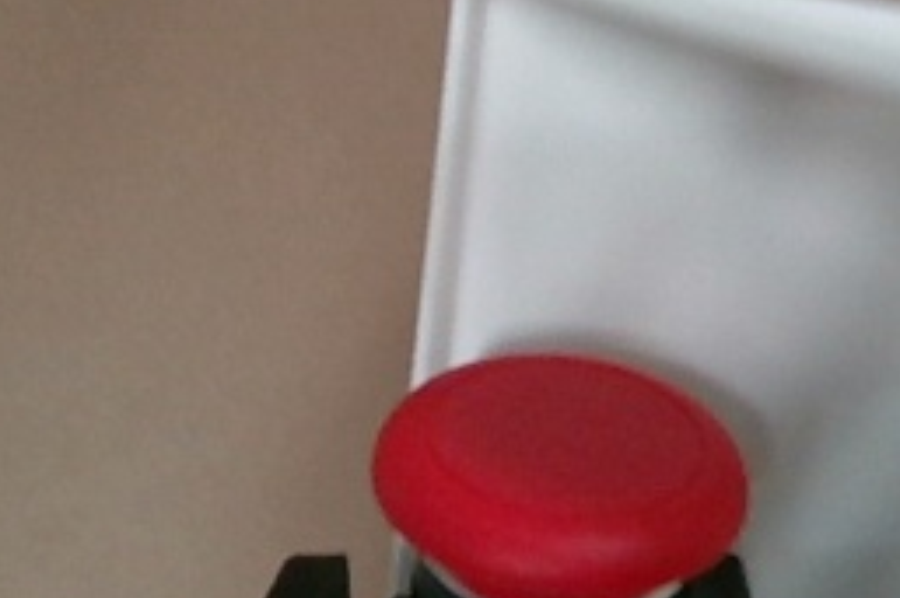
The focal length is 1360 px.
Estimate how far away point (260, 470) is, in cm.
34.3
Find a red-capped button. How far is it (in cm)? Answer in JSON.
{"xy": [572, 487], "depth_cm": 13.8}
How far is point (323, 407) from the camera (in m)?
0.336
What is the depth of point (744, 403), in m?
0.174
